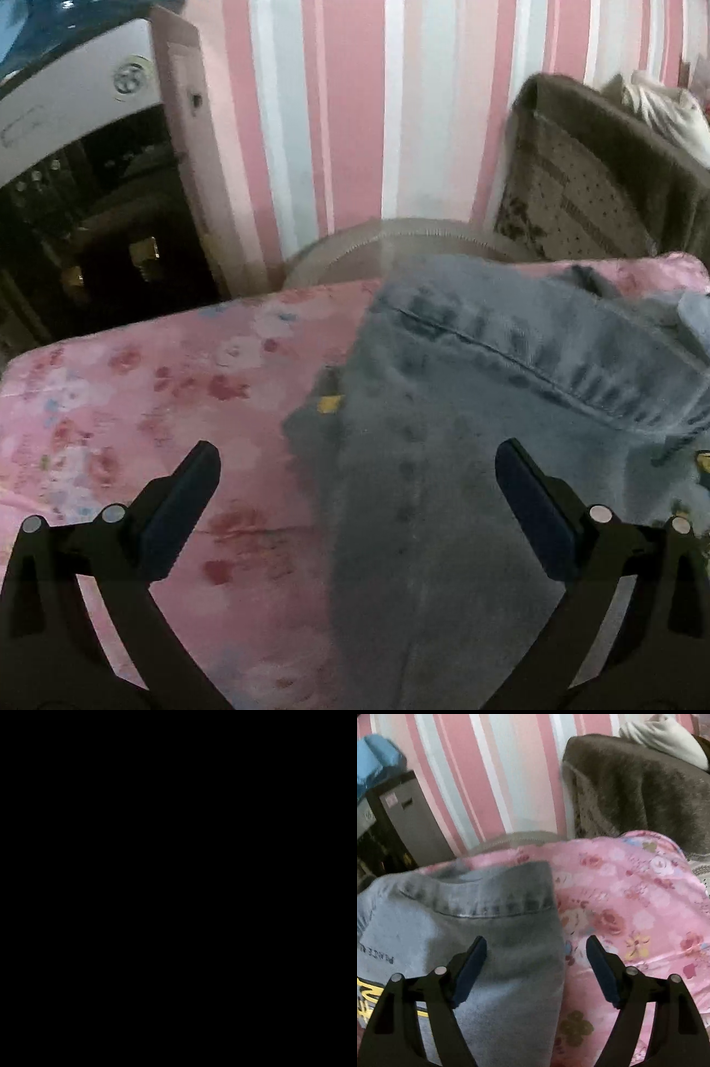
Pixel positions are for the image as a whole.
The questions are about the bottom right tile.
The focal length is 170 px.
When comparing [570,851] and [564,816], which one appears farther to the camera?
[564,816]

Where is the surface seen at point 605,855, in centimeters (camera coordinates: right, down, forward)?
(10.4, -5.1, 22.2)

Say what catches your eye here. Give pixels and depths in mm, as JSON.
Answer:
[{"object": "pink cloth", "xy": [644, 920], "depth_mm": 147}, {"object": "brown covered sofa", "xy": [657, 795], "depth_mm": 181}]

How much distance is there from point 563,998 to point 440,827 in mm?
884

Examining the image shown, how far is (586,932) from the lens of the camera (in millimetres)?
156

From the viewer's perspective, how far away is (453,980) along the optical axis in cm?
6.7

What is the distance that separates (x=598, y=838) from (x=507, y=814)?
0.555 metres

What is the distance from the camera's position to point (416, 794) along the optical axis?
519 millimetres

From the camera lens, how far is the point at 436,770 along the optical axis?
1.615ft

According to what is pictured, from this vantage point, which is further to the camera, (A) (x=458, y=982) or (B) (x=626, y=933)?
(B) (x=626, y=933)

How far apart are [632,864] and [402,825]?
0.715 m

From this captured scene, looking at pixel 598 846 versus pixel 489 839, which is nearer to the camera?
pixel 598 846

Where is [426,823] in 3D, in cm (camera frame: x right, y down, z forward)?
(-49.6, -31.1, 61.3)

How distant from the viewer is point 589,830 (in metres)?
0.529

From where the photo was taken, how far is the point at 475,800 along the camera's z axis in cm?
62.7

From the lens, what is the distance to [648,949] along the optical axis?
126 mm

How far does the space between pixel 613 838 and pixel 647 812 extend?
83 mm

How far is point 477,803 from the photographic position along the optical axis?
641mm
